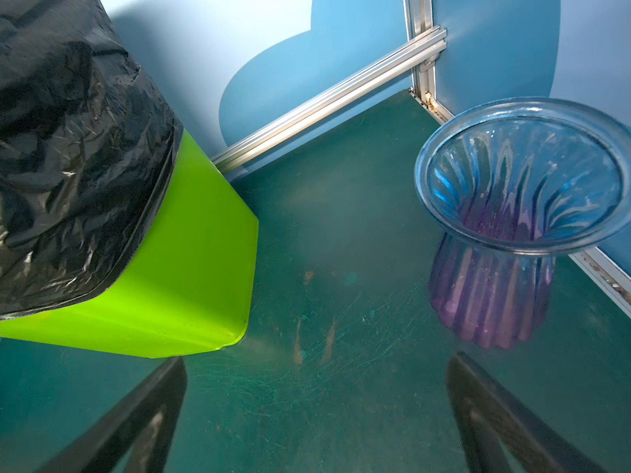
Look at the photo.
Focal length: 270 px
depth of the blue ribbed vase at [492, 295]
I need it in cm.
About 20.8 centimeters
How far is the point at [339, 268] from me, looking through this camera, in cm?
About 40.5 centimeters
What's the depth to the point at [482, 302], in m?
About 0.218 meters
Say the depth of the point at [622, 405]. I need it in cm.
About 24.5 centimeters
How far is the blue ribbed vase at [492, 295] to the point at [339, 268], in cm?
About 22.0 centimeters
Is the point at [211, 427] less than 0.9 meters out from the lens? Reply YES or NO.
YES
